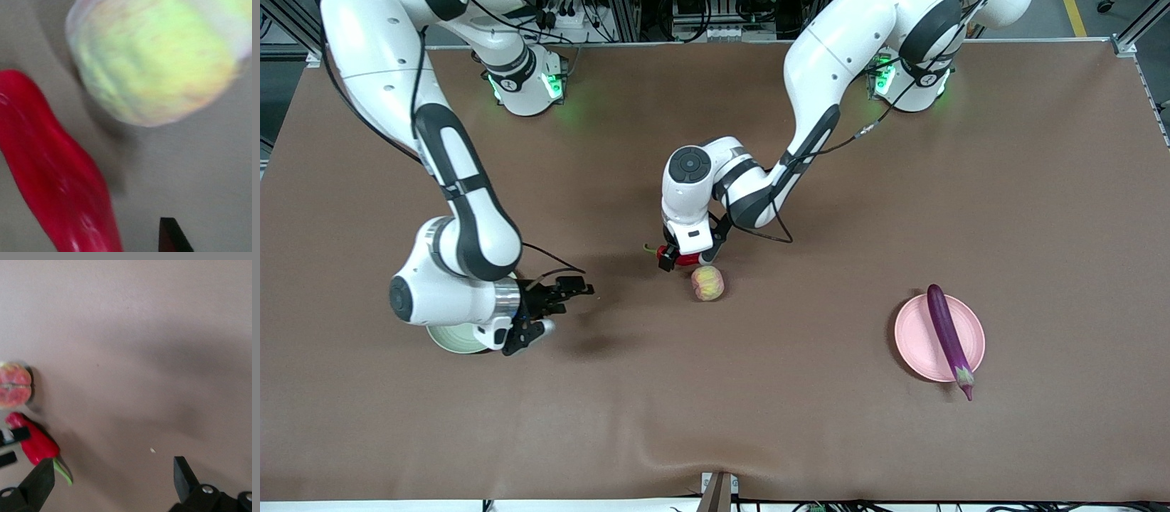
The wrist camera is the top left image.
(1) The gripper must shift which way to line up with the peach at <169, 31>, left or right?
Solution: right
(2) gripper to the chili at <52, 187> move?? left right up down fwd back
Solution: left: 0.8 centimeters / up: 3.1 centimeters / back: 1.5 centimeters
(3) How far should the fingers shift up or down, in the wrist frame, to be in line with the peach at <169, 31>?
Solution: up: 9.9 centimeters
